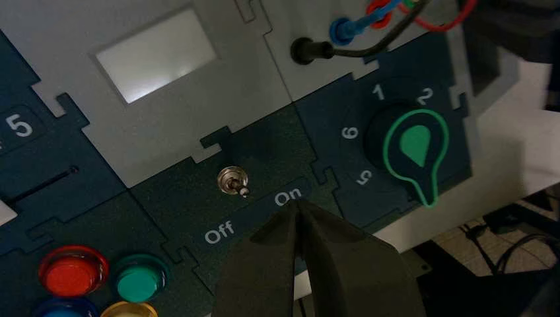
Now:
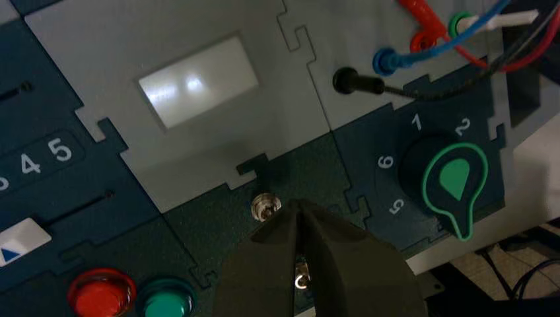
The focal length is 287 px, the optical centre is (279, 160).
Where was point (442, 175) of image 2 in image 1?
[402, 142]
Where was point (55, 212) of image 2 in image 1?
[19, 189]
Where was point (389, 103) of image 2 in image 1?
[350, 73]
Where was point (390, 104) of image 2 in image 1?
[350, 74]
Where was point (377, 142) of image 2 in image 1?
[340, 113]
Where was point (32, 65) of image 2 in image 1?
out of view
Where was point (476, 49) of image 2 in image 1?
[432, 17]
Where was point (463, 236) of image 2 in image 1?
[429, 202]
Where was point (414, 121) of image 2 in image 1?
[375, 91]
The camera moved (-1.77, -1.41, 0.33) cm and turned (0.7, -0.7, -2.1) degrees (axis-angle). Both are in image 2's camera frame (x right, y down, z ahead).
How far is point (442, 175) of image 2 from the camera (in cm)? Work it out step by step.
Match in image 1: (402, 142)
Lens distortion: small
Corrected for the turn = (402, 142) rotated by (-0.7, 0.7, 2.1) degrees = (407, 150)
Shift in x = 407 - 442 = -35 px
Pixels from centre = 407 - 279 = 128 px
Depth = (focal length × move right - pixels from centre × move ahead) / shift = (287 × (-1.77) - 128 × 0.33) / (-35) = (-507.99 - 42.24) / (-35) = -550.23 / (-35) = 15.7 cm
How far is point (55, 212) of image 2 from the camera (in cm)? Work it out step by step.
Match in image 1: (19, 189)
Lens distortion: small
Corrected for the turn = (19, 189) rotated by (-0.7, 0.7, 2.1) degrees = (24, 183)
Shift in x = 24 - 55 = -31 px
Pixels from centre = 24 - 279 = -255 px
Depth = (focal length × move right - pixels from centre × move ahead) / shift = (287 × (-1.77) - (-255) × 0.33) / (-31) = (-507.99 - (-84.15)) / (-31) = -423.84 / (-31) = 13.7 cm
